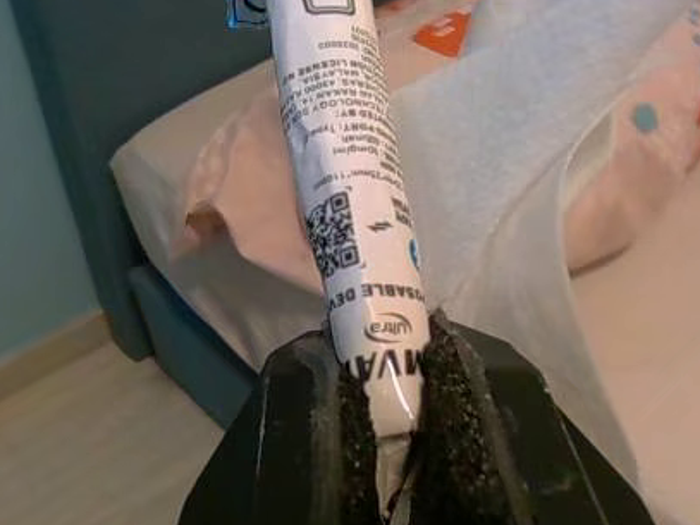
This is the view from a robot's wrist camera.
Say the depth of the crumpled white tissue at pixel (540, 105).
12.2 centimetres
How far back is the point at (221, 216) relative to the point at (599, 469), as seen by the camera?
54.8 centimetres
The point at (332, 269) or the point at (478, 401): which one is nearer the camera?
The point at (478, 401)
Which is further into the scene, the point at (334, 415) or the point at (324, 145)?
The point at (324, 145)
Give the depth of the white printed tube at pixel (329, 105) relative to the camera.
10.6 centimetres
